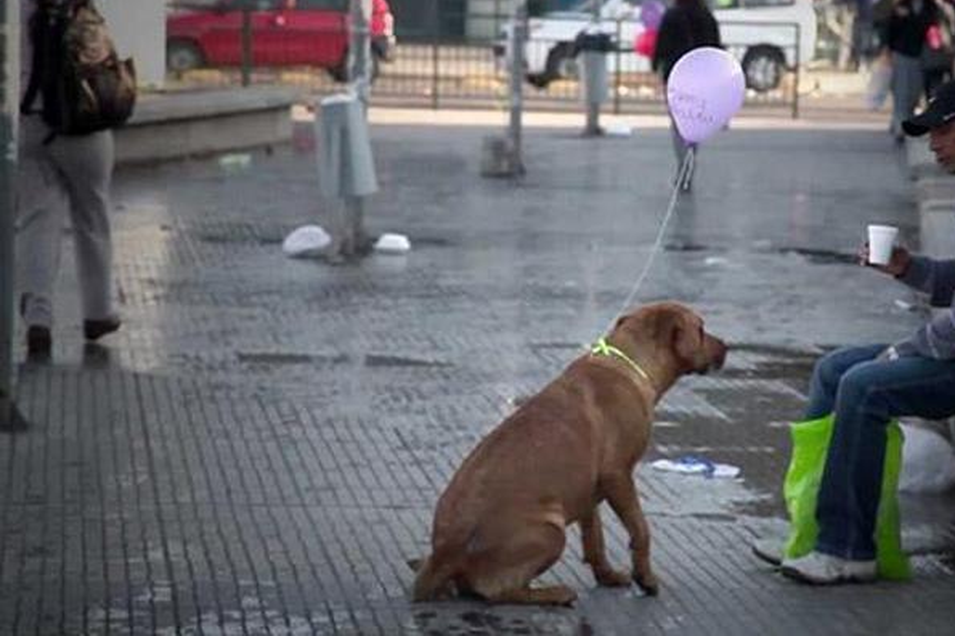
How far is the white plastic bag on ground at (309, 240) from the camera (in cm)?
1706.2
